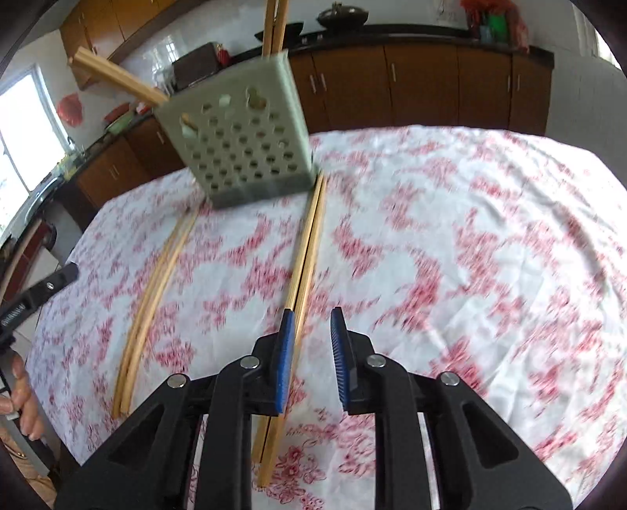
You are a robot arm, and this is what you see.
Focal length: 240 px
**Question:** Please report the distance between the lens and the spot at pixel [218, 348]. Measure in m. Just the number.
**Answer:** 0.156

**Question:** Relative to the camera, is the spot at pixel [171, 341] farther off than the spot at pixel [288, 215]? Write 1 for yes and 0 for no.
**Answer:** 0

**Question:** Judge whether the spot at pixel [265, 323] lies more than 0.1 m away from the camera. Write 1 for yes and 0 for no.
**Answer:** 1

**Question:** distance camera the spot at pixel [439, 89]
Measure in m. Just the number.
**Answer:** 0.972

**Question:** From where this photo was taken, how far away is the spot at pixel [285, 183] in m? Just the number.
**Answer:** 0.243

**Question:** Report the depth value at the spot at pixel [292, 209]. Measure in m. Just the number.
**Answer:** 0.235

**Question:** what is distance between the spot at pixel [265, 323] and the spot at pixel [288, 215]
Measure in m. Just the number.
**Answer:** 0.111

